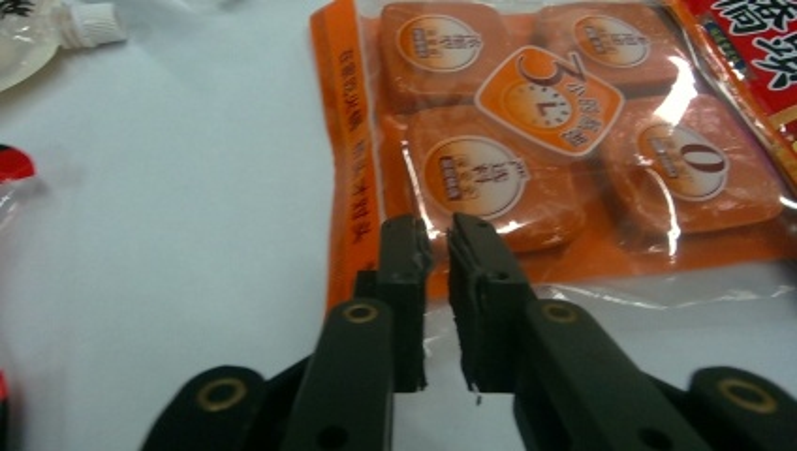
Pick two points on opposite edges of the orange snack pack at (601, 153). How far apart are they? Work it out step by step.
Real size ≈ 18.6 cm
Edges: (333, 153), (775, 153)
Size in the image = 775 - 333 = 442 px
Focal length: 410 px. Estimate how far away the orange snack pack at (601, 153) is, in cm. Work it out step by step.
Depth = focal length · real size / size in the image = 410 · 18.6 / 442 = 17.3 cm
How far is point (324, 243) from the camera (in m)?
0.162
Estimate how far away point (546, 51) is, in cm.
17.9
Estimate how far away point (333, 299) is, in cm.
14.8
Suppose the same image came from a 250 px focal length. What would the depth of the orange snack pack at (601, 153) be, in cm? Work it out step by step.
Depth = focal length · real size / size in the image = 250 · 18.6 / 442 = 10.5 cm
